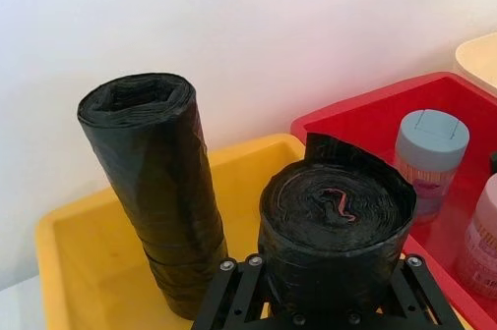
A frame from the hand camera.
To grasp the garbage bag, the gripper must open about 4.7 centimeters.
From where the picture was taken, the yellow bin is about 22.6 centimeters away.
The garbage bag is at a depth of 12.2 centimeters.
